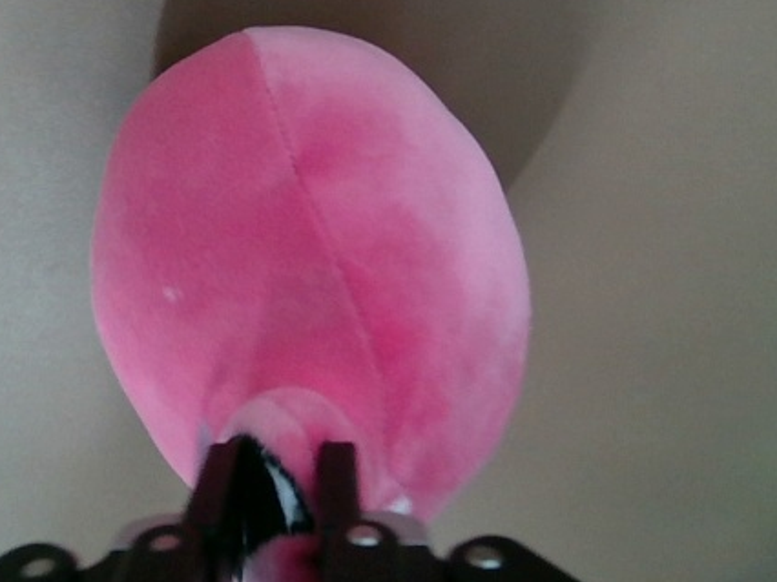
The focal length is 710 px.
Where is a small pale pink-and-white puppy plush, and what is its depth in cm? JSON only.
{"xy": [310, 274], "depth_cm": 16.8}
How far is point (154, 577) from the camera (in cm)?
10.7
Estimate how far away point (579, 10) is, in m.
0.271
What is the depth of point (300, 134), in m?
0.186
